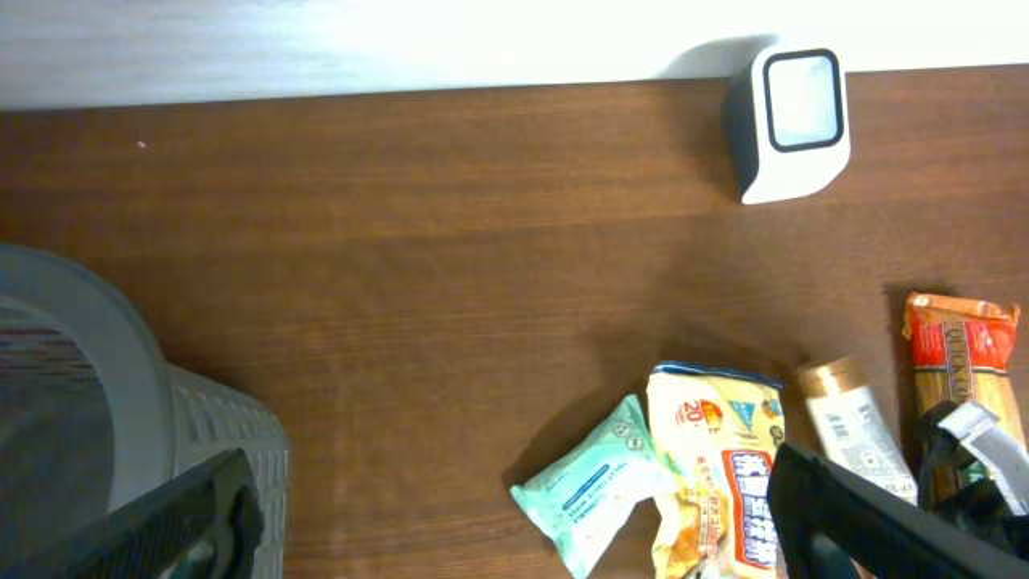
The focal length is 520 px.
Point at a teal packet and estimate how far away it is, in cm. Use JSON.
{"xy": [576, 499], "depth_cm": 41.3}
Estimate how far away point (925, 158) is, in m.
0.546
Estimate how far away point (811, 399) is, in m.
0.453
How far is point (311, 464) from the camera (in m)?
0.429
